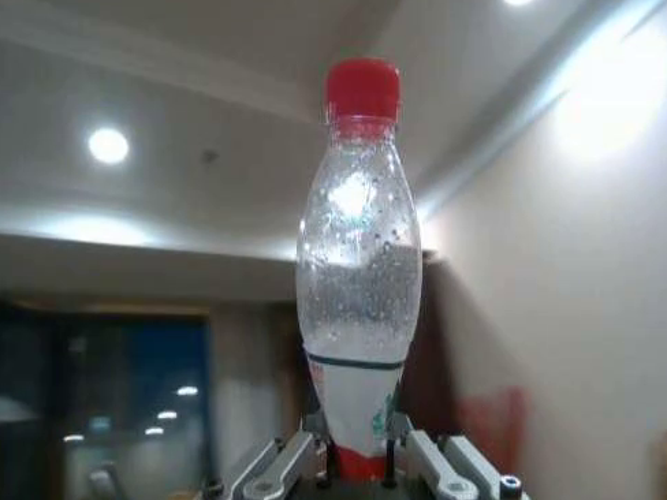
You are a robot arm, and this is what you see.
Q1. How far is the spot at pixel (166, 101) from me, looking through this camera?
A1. 225.2 cm

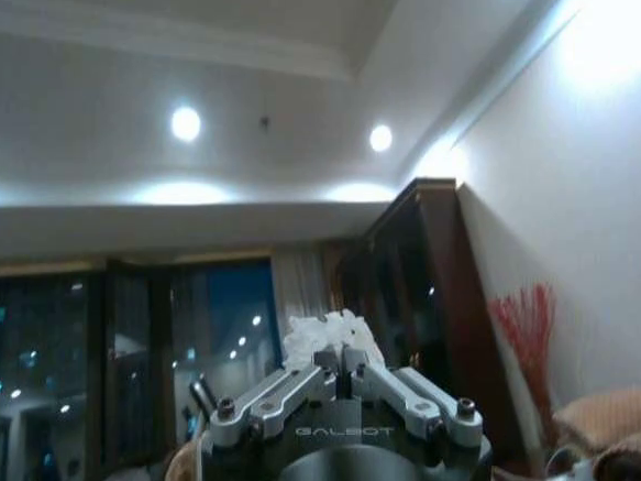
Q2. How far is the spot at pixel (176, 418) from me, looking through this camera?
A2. 342.6 cm

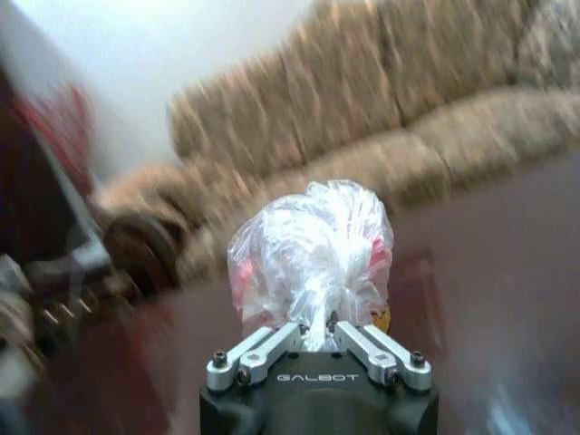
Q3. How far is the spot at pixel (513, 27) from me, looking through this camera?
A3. 137.3 cm

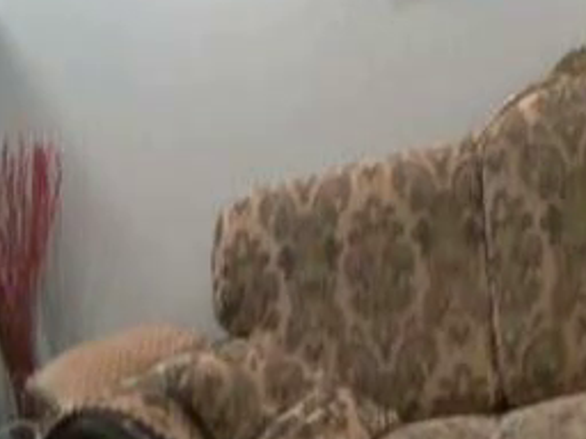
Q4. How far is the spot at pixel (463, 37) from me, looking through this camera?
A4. 213.3 cm

